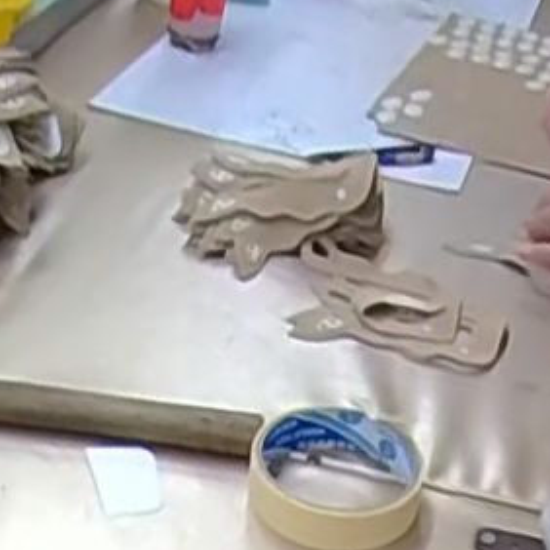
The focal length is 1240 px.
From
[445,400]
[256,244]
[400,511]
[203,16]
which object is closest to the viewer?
[400,511]

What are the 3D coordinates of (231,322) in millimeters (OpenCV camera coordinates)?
(-26, 29, 747)

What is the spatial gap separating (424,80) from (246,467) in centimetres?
55.2

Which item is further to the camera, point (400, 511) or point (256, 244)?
point (256, 244)

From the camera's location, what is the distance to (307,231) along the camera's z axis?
0.816 meters

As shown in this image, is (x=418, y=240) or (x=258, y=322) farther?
(x=418, y=240)

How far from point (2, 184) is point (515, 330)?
330 mm

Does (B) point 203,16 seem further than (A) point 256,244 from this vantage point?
Yes

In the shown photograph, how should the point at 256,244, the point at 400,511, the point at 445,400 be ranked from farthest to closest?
the point at 256,244 > the point at 445,400 > the point at 400,511

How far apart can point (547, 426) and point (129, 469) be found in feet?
0.768

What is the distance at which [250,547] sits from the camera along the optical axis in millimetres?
579

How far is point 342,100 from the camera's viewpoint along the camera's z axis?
1.034 meters

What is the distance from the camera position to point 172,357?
70.6 cm

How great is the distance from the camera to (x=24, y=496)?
59.6 cm

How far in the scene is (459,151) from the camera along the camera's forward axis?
3.233 feet

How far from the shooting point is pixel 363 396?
26.83 inches

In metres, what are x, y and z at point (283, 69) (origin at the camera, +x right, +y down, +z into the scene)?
(0.007, -0.178, 1.103)

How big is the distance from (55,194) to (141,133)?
0.134m

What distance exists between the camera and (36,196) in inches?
32.41

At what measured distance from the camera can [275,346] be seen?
0.734 meters

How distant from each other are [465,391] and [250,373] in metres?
0.124

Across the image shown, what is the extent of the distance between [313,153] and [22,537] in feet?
1.516

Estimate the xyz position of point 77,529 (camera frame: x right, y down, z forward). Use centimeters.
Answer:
(-9.5, 12.2, 58.4)
